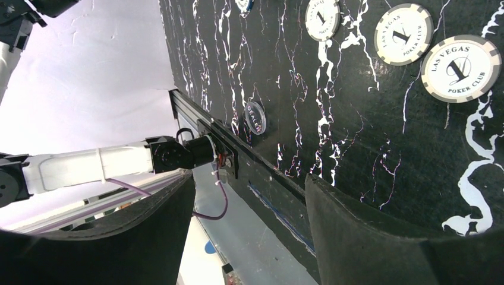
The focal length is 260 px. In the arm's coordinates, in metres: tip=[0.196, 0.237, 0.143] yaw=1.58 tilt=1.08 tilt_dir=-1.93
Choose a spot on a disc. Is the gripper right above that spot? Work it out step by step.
Disc: pixel (462, 62)
Spot straight below the gripper: (390, 126)
Error right in the picture ≈ 0.032 m
Error up in the picture ≈ 0.058 m
Picture right, in the arm's axes = (cos(yaw), sin(yaw)) = (cos(1.58), sin(1.58)) = (-0.009, 1.000)
Picture up, in the arm's axes = (-sin(yaw), cos(yaw)) = (-1.000, -0.009)
Move = error right × picture right + error up × picture up = 0.032 × (-0.009, 1.000) + 0.058 × (-1.000, -0.009) = (-0.058, 0.031) m
Target = tip + move = (0.196, 0.237) + (-0.058, 0.031) = (0.138, 0.268) m
Length of the move = √((-0.058)² + 0.031²) = 0.066 m
Lined up (within 0.02 m)? 0.066 ≥ 0.02, so no
